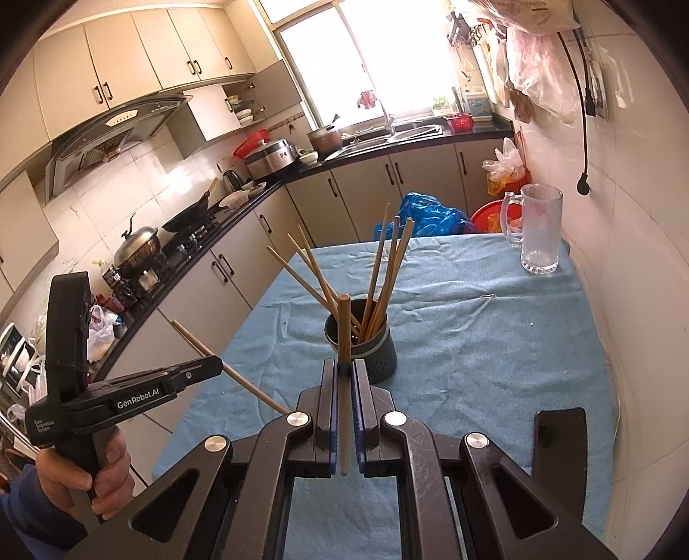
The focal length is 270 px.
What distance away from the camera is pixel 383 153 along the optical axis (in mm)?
1284

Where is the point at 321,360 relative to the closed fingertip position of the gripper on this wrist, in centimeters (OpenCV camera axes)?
(-3.2, 6.8, 30.6)

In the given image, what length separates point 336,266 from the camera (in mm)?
634

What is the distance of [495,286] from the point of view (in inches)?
15.99

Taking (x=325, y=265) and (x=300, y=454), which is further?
(x=325, y=265)

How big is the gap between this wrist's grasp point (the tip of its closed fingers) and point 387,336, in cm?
20.6

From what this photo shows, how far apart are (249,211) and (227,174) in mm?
610

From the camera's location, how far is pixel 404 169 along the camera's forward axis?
1.31 meters

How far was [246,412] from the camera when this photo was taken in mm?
400

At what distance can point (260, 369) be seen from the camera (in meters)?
0.47

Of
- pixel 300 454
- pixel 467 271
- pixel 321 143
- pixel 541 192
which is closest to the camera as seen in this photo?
pixel 300 454

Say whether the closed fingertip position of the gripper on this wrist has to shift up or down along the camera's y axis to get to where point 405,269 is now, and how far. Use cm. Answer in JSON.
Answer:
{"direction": "up", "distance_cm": 9.4}

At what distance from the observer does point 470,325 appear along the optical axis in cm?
37.6

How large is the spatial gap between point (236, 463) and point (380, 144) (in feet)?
5.38

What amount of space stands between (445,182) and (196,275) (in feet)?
4.45

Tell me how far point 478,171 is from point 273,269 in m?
1.30

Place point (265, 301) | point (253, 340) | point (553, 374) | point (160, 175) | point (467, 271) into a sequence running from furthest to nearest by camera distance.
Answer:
point (160, 175) → point (265, 301) → point (253, 340) → point (467, 271) → point (553, 374)

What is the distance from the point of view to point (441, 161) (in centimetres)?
119.5

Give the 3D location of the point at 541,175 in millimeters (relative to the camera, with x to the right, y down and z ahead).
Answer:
(770, -467, 705)

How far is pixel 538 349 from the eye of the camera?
0.29 m

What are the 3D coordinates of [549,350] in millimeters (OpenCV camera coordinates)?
(299, 75, 285)

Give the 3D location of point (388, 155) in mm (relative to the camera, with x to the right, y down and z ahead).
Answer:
(267, -776, 1283)

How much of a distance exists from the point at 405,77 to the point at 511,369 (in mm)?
1966

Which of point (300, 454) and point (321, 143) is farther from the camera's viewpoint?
point (321, 143)

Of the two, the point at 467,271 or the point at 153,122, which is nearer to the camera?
the point at 467,271

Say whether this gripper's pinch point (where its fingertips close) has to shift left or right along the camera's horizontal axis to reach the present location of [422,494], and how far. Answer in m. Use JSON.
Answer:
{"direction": "right", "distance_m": 0.018}

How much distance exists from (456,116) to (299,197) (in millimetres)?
1134
